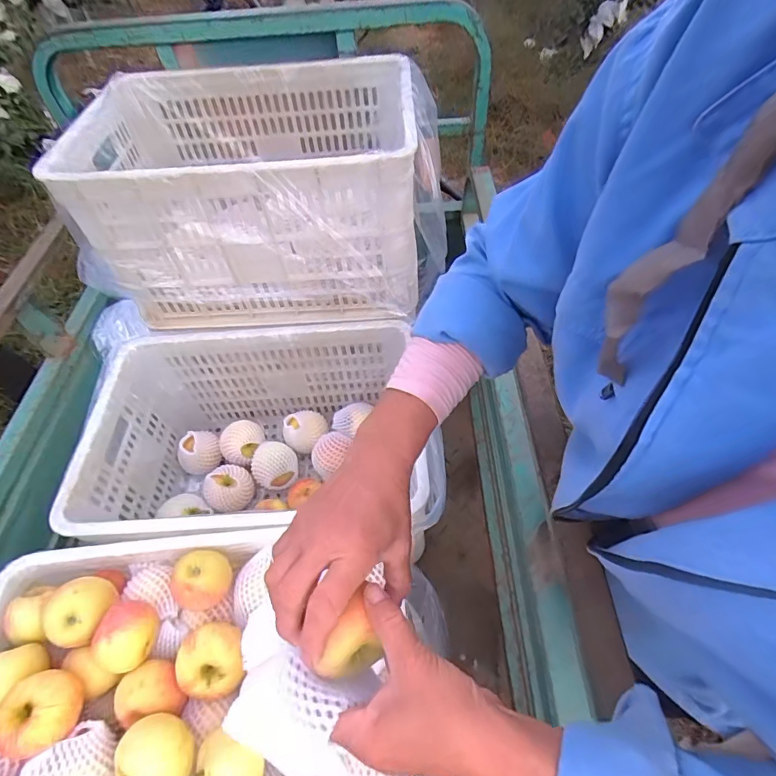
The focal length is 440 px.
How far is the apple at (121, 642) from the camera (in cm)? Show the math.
Endpoints: (144, 601), (109, 672)
Real span ≈ 9.5 cm
Apparent span = √((144 - 109)² + (672 - 601)²) = 79 px
Distance = focal length × real span / apparent span = 440 × 9.5 / 79 = 52.9 cm
